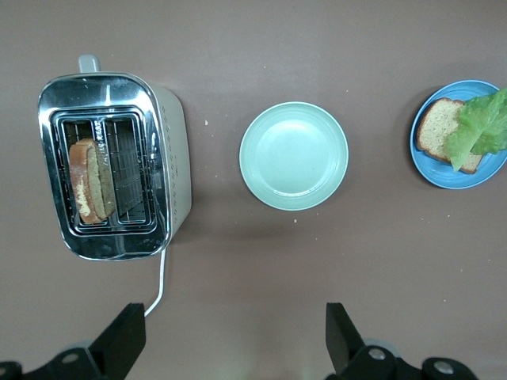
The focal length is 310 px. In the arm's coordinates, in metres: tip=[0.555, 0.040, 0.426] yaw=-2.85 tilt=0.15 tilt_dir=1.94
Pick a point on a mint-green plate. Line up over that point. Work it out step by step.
Mint-green plate: at (295, 150)
Where the gripper would land: (247, 173)
Offset right in the image ≈ 0.090 m
Offset up in the image ≈ 0.039 m
Image right, in the arm's axes = (cos(yaw), sin(yaw)) = (cos(-2.85), sin(-2.85)) = (-0.958, -0.287)
Image up, in the arm's axes = (-sin(yaw), cos(yaw)) = (0.287, -0.958)
Move = offset right × image right + offset up × image up = 0.090 × (-0.958, -0.287) + 0.039 × (0.287, -0.958) = (-0.075, -0.063) m
New position = tip + move = (0.555, 0.040) + (-0.075, -0.063) = (0.480, -0.023) m
Distance to move = √((-0.075)² + (-0.063)²) = 0.098 m
Already lined up (within 0.02 m)? 0.098 ≥ 0.02, so no
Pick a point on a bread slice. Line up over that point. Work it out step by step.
Bread slice: at (90, 170)
Where the gripper would land: (247, 173)
Offset right in the image ≈ -0.183 m
Offset up in the image ≈ 0.044 m
Image right, in the arm's axes = (cos(yaw), sin(yaw)) = (cos(-2.85), sin(-2.85)) = (-0.958, -0.287)
Image up, in the arm's axes = (-sin(yaw), cos(yaw)) = (0.287, -0.958)
Move = offset right × image right + offset up × image up = -0.183 × (-0.958, -0.287) + 0.044 × (0.287, -0.958) = (0.188, 0.010) m
New position = tip + move = (0.555, 0.040) + (0.188, 0.010) = (0.743, 0.050) m
Distance to move = √(0.188² + 0.010²) = 0.188 m
Already lined up (within 0.02 m)? 0.188 ≥ 0.02, so no
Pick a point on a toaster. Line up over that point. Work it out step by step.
Toaster: at (132, 118)
Where the gripper would land: (247, 173)
Offset right in the image ≈ -0.139 m
Offset up in the image ≈ 0.102 m
Image right, in the arm's axes = (cos(yaw), sin(yaw)) = (cos(-2.85), sin(-2.85)) = (-0.958, -0.287)
Image up, in the arm's axes = (-sin(yaw), cos(yaw)) = (0.287, -0.958)
Move = offset right × image right + offset up × image up = -0.139 × (-0.958, -0.287) + 0.102 × (0.287, -0.958) = (0.162, -0.058) m
New position = tip + move = (0.555, 0.040) + (0.162, -0.058) = (0.717, -0.018) m
Distance to move = √(0.162² + (-0.058)²) = 0.172 m
Already lined up (within 0.02 m)? 0.172 ≥ 0.02, so no
